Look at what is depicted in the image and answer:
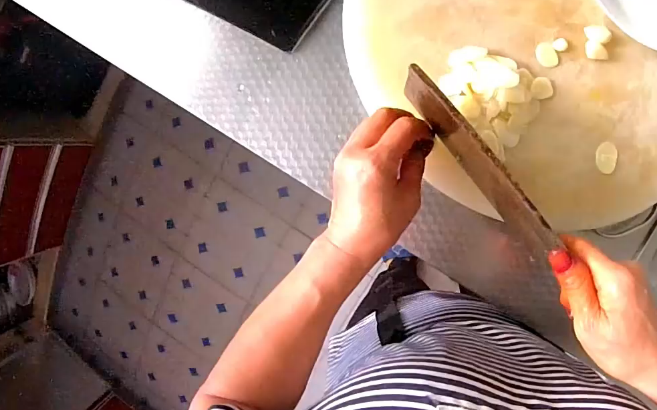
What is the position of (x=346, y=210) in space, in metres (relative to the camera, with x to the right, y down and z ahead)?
(0.014, 0.004, 0.319)

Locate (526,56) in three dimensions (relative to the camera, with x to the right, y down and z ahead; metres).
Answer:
(0.181, -0.150, 0.345)

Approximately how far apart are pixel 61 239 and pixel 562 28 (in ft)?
6.081

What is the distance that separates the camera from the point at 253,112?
0.429 m

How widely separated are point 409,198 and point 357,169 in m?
0.053

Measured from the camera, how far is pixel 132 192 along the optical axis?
1.416 m

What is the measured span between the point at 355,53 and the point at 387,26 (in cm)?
4.1

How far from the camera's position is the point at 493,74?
1.106ft

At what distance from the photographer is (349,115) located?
413mm

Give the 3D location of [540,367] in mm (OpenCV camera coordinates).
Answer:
(154, 119, 256)

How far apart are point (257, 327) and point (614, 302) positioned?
0.877 feet

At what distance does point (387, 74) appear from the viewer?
365 millimetres

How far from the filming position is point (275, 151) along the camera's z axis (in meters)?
0.427

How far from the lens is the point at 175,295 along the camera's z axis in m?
1.443

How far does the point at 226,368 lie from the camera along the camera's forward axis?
31.1 cm

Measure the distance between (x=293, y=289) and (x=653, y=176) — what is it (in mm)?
372

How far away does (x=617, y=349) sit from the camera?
0.206 m
